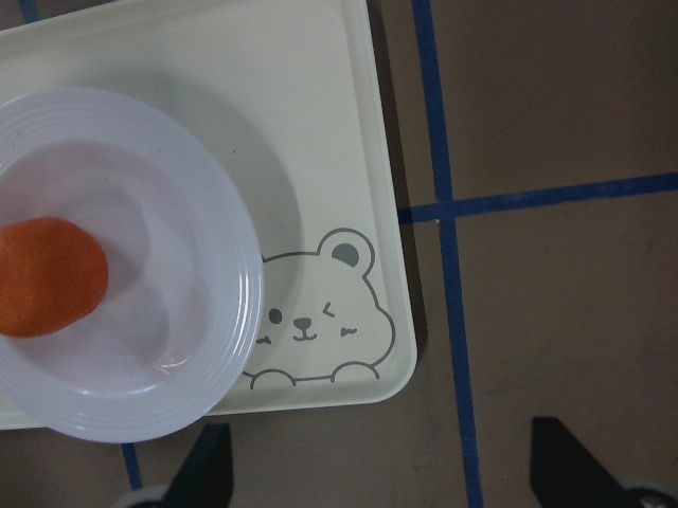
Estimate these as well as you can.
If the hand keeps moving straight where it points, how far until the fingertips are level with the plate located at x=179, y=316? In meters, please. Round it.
0.17

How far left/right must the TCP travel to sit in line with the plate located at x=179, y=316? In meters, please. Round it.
0.12 left

